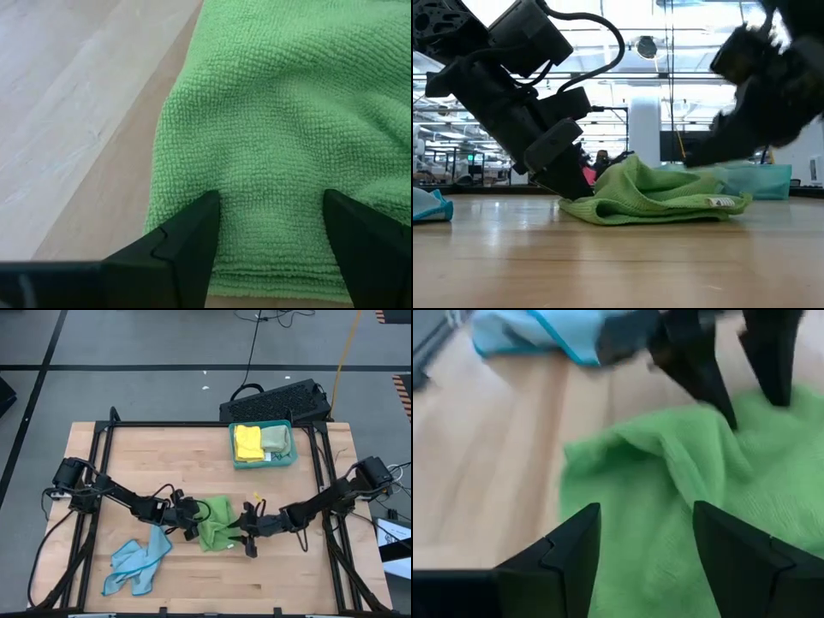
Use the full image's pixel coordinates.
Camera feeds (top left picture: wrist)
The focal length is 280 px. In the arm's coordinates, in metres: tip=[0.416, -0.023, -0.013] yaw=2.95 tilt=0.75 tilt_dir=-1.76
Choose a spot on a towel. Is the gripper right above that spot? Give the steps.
Towel: at (331, 119)
Going straight down, the gripper lands at: (272, 204)
Error right in the image ≈ 0.023 m
Error up in the image ≈ 0.030 m
Image right, in the arm's axes = (cos(yaw), sin(yaw)) = (cos(2.95), sin(2.95)) = (-0.982, 0.190)
Image up, in the arm's axes = (-sin(yaw), cos(yaw)) = (-0.190, -0.982)
Move = error right × image right + error up × image up = 0.023 × (-0.982, 0.190) + 0.030 × (-0.190, -0.982) = (-0.028, -0.025) m
New position = tip + move = (0.416, -0.023) + (-0.028, -0.025) = (0.388, -0.048) m
Distance to move = √((-0.028)² + (-0.025)²) = 0.038 m
Lined up (within 0.02 m)? 0.038 ≥ 0.02, so no
